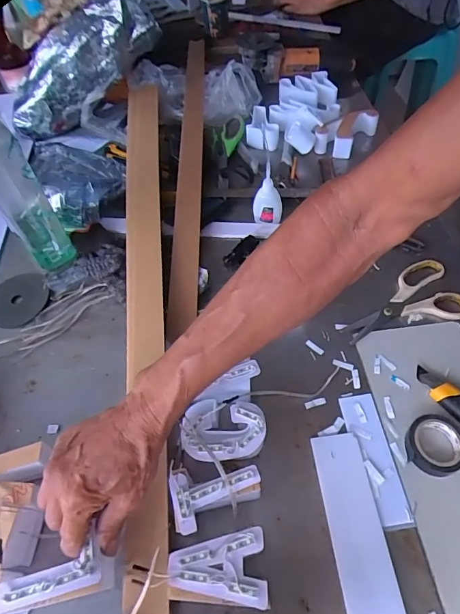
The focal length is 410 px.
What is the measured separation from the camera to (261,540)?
37.4cm

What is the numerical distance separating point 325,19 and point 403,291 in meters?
0.890

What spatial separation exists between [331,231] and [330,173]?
0.461 m

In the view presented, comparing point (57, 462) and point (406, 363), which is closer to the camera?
point (57, 462)

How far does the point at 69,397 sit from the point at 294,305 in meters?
0.321

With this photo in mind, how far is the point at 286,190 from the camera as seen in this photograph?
67.7 cm

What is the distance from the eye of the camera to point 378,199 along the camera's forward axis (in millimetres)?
291

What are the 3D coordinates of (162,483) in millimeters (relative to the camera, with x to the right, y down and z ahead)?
(-66, 172, 417)

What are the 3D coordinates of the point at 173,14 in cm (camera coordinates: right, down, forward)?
(-16.1, -83.9, 112.4)

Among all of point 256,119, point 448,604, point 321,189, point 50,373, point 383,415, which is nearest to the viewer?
point 321,189

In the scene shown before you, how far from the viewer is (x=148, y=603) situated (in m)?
0.371

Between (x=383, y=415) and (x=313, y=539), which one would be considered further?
(x=383, y=415)

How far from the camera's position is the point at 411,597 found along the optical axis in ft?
1.233

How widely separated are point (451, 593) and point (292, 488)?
6.35 inches

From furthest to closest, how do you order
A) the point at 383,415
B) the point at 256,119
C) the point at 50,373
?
the point at 256,119
the point at 50,373
the point at 383,415

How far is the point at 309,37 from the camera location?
0.990 meters

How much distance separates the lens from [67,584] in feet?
1.144

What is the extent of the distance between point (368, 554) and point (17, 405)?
42.0 cm

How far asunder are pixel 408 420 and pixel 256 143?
22.09 inches

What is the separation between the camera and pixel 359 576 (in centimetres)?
38.7

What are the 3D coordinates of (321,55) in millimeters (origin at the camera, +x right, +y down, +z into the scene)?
(212, -584, 904)

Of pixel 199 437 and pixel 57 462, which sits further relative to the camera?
pixel 199 437

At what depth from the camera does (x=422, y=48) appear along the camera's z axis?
118.3 cm
